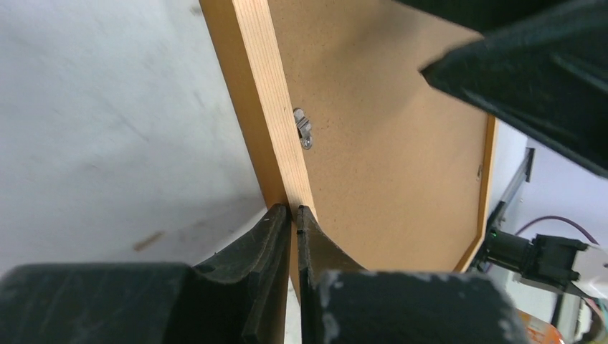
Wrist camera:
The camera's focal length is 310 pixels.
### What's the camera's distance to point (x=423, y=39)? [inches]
8.6 inches

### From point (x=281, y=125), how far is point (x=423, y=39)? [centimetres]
15.2 centimetres

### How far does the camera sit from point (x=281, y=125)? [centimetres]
12.6 centimetres

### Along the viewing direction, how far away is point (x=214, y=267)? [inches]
2.9 inches

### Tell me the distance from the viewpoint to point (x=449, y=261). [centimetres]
40.7 centimetres

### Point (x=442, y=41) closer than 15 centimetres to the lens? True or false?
False

